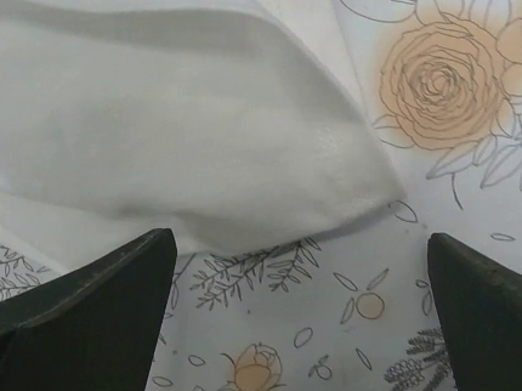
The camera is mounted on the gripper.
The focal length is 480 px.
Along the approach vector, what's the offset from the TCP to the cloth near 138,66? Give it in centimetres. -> The approach depth from the fingertips to the cloth near 138,66 is about 4.2 cm.
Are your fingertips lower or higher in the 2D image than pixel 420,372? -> In the 2D image, the fingertips appear higher than pixel 420,372.
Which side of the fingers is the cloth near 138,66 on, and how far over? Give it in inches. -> Relative to the jaws, the side-to-side position of the cloth near 138,66 is 2.0 in left.
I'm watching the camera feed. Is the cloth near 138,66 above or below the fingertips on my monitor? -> The cloth near 138,66 appears above the fingertips in the frame.
